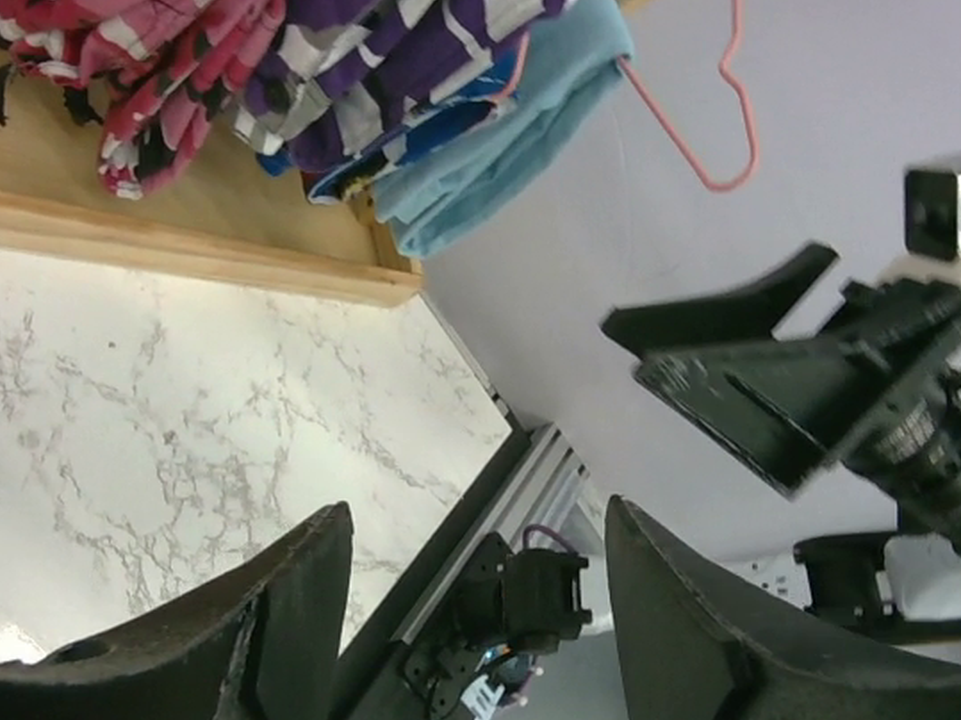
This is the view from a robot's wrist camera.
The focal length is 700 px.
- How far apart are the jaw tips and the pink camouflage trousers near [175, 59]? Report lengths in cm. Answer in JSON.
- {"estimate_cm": 38.2}
